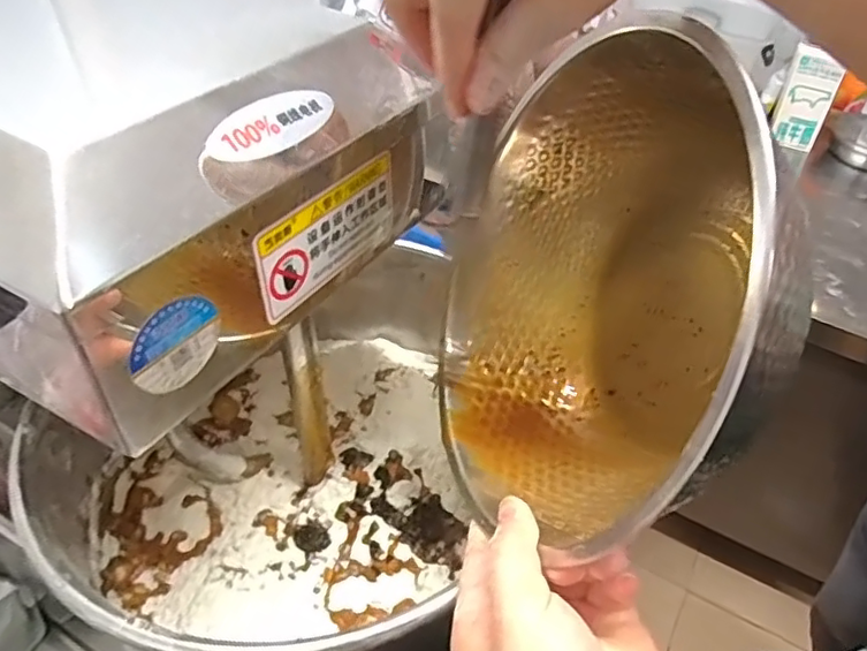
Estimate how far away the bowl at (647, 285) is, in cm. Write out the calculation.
Edges: (731, 50), (543, 546)
True size ≈ 28.5 cm
Size in the image = √((731 - 543)² + (546 - 50)²) = 530 px
Focal length ≈ 640 px
Distance from the camera = focal length · true size / size in the image = 640 · 28.5 / 530 = 34.4 cm
